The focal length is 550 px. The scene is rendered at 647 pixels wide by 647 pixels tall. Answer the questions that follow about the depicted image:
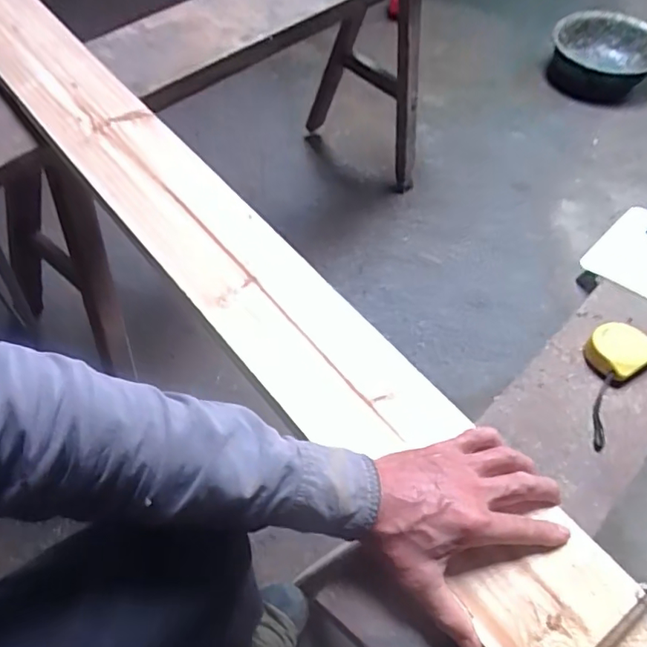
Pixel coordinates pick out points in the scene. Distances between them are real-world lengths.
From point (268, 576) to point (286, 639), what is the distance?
0.103m

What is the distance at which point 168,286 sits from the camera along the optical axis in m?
0.899

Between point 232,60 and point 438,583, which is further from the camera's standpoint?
point 232,60

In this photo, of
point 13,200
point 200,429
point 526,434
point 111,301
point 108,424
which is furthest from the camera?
point 111,301

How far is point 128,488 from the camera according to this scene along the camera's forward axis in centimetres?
30.8

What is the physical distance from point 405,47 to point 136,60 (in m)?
0.676

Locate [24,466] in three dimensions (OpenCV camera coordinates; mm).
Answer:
(-159, 77, 270)

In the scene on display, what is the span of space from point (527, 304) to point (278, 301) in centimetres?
87.3

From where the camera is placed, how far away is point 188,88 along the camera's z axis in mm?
859

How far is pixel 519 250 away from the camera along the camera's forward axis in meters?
1.406

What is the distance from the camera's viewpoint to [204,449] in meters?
0.325

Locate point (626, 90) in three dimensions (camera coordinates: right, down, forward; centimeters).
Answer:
(93.3, -68.7, 199.3)

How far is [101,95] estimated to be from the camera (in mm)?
731

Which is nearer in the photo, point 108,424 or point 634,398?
point 108,424

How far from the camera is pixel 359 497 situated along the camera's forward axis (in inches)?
14.51

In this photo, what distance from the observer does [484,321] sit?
1249 millimetres

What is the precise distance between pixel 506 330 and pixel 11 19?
1.021 metres

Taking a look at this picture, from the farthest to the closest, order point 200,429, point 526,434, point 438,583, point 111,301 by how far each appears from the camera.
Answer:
1. point 111,301
2. point 526,434
3. point 438,583
4. point 200,429

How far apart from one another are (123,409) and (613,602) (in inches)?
14.61

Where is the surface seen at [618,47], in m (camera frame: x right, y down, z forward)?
(0.919, -0.831, 2.044)

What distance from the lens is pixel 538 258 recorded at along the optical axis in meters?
1.387

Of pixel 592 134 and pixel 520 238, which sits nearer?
pixel 520 238

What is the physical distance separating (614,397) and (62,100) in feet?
2.364
